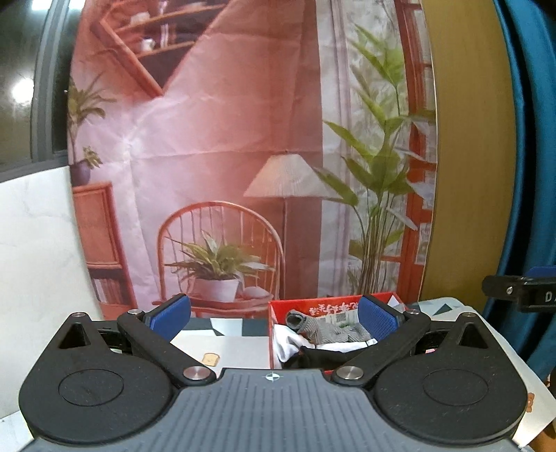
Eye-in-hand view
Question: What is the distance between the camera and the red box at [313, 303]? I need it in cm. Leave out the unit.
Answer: 58.1

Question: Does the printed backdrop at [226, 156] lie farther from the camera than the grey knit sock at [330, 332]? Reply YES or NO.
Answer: YES

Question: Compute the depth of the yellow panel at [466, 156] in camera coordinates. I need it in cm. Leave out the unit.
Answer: 63.6

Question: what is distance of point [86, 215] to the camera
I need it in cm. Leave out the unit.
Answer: 74.4

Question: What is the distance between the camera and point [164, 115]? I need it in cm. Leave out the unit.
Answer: 66.1

